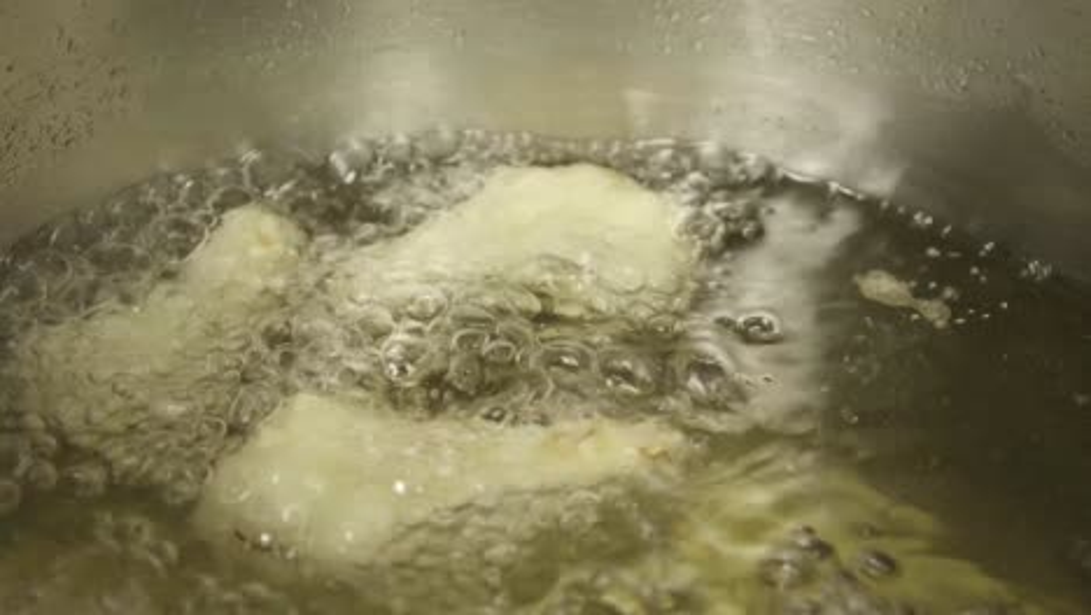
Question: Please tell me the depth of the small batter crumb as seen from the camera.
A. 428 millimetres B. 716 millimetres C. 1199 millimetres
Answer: A

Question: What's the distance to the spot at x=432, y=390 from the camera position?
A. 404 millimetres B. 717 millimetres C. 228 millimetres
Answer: A

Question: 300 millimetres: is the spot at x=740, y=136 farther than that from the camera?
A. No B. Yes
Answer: B

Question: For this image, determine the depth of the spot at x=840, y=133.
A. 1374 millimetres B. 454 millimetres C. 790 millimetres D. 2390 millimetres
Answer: B

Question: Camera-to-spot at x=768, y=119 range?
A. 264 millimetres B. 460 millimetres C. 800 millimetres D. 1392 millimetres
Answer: B

